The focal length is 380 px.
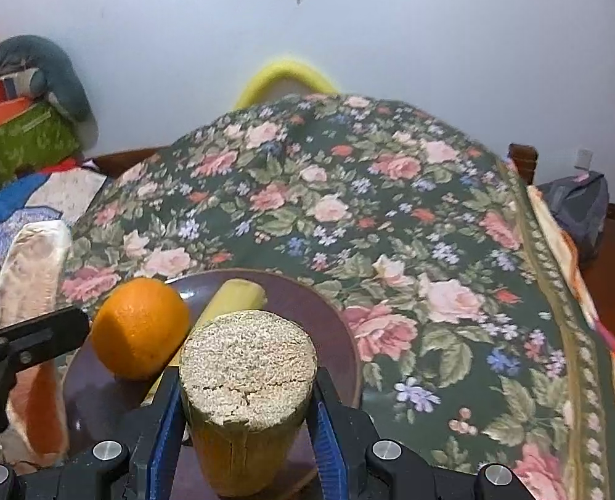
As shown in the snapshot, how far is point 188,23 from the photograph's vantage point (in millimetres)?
1205

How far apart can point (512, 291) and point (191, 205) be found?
0.35m

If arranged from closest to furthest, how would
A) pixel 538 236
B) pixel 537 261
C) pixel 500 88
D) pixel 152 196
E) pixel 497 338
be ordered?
pixel 497 338 → pixel 537 261 → pixel 538 236 → pixel 152 196 → pixel 500 88

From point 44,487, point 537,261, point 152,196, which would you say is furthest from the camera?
point 152,196

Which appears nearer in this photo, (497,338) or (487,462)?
(487,462)

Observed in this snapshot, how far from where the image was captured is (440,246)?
34.6 cm

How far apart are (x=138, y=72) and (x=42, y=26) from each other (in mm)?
559

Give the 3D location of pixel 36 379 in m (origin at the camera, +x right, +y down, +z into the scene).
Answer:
(-0.111, 0.052, 0.122)

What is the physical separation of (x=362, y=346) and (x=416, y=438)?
7.3 cm

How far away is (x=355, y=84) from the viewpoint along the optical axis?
51.51 inches

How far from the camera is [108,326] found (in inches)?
8.00

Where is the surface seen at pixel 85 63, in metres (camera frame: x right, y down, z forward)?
(-0.901, -0.836, 1.299)

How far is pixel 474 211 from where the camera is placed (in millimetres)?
403

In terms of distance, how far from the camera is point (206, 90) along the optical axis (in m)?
1.37

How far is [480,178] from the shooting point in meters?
0.45

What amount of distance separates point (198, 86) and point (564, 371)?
58.17 inches

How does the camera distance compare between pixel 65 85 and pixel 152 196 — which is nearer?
pixel 152 196

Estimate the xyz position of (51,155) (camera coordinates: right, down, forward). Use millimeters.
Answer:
(-1067, -439, 1331)

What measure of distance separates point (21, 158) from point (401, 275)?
60.00 inches

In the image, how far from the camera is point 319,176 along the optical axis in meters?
0.46

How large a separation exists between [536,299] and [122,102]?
1637 mm

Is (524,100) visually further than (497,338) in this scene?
Yes

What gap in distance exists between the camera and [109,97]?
139.6cm
